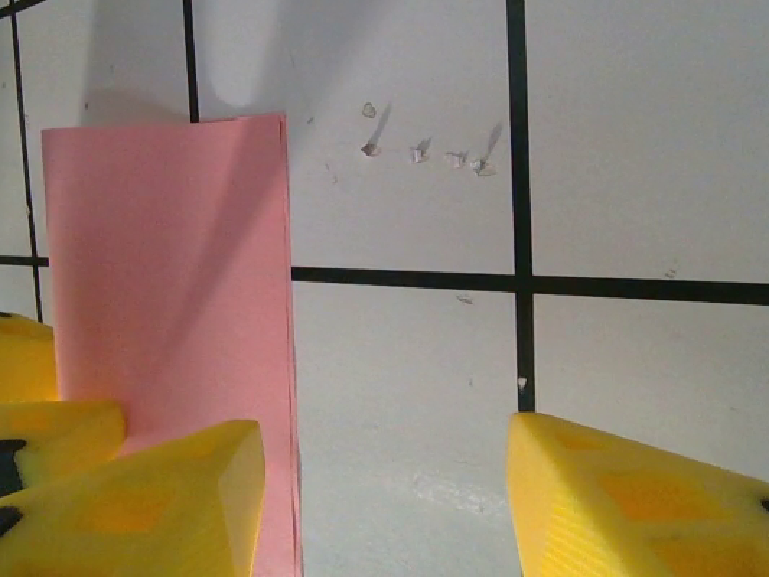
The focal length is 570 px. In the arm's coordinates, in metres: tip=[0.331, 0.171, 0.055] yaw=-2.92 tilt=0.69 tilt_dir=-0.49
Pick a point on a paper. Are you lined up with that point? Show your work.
Paper: pixel (169, 276)
Going straight down, the gripper lands at: (483, 380)
Offset right in the picture ≈ -0.105 m
Offset up in the picture ≈ 0.021 m
Picture right, in the arm's axes = (cos(yaw), sin(yaw)) = (cos(-2.92), sin(-2.92)) = (-0.976, -0.220)
Picture up, in the arm's axes = (-sin(yaw), cos(yaw)) = (0.220, -0.976)
Move = offset right × picture right + offset up × picture up = -0.105 × (-0.976, -0.220) + 0.021 × (0.220, -0.976) = (0.107, 0.003) m
Target = tip + move = (0.331, 0.171) + (0.107, 0.003) = (0.438, 0.174) m
Length of the move = √(0.107² + 0.003²) = 0.107 m
Lined up (within 0.02 m)? 0.107 ≥ 0.02, so no
